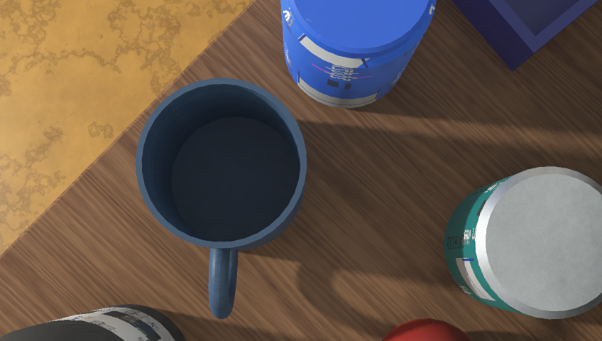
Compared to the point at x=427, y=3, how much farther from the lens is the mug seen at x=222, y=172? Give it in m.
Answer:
0.134 meters
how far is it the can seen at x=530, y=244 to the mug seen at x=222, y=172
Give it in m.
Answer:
0.194 meters
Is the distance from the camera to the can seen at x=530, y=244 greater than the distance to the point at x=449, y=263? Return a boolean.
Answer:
false
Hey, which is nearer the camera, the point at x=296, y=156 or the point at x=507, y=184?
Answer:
the point at x=507, y=184
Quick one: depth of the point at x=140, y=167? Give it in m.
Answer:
0.459 meters
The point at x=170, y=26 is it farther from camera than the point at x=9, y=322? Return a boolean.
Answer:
true
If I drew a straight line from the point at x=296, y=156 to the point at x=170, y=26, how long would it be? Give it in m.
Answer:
0.847 meters
